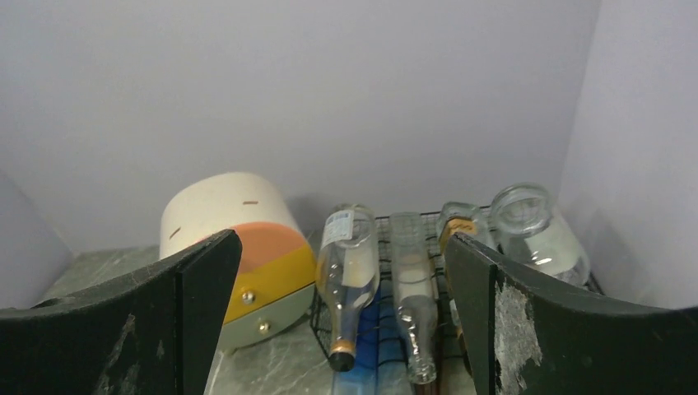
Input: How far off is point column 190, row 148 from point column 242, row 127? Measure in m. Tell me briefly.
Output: Roughly 0.126 m in a straight line.
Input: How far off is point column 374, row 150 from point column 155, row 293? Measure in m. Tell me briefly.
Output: Roughly 0.626 m in a straight line.
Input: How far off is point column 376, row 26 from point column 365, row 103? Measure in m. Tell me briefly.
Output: Roughly 0.129 m in a straight line.
